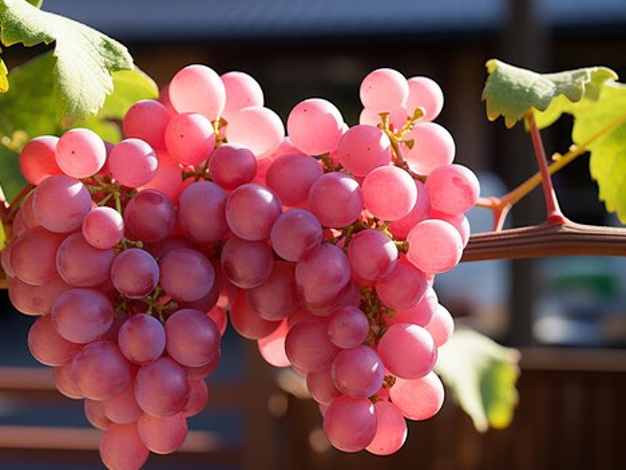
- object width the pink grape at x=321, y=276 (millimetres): 21
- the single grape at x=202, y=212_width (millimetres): 19
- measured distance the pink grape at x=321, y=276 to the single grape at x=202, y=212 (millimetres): 44
